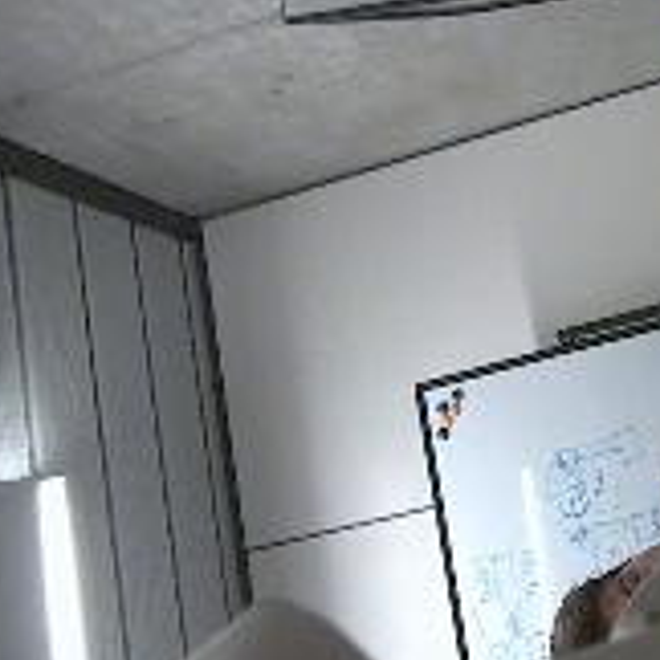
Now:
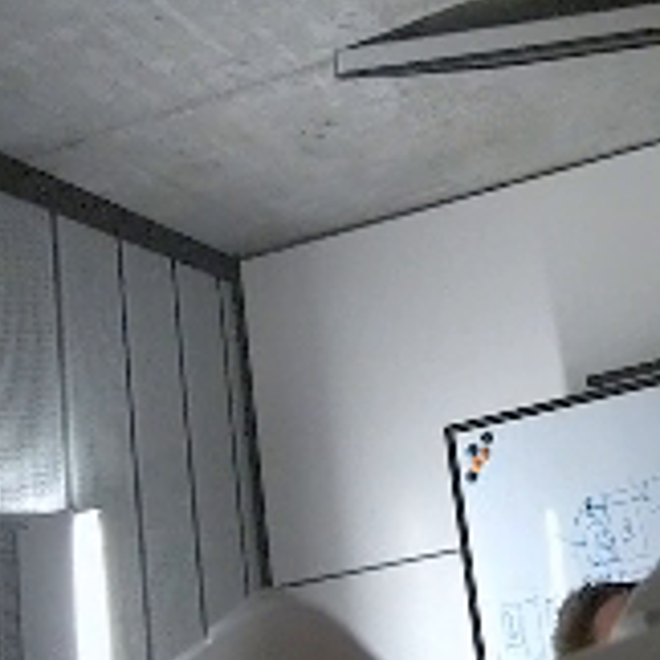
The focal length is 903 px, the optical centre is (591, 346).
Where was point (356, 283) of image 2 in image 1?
[322, 241]
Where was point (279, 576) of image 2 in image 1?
[251, 541]
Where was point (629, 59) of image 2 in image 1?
[590, 5]
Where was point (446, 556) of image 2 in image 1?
[418, 514]
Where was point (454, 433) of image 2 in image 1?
[424, 391]
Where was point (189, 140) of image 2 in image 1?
[142, 97]
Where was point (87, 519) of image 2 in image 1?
[52, 486]
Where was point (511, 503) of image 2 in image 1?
[483, 459]
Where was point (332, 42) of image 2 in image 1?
out of view
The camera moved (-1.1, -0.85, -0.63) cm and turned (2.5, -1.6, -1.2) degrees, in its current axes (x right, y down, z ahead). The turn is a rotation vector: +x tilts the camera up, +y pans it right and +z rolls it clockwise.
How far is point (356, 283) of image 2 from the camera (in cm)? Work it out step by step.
Same point in image 1: (322, 241)
Lens distortion: small, but non-square pixels can throw off triangulation
Depth by eye ≈ 251.7 cm
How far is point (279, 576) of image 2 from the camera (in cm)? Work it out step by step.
Same point in image 1: (251, 541)
Lens distortion: small, but non-square pixels can throw off triangulation
Depth by eye ≈ 239.3 cm
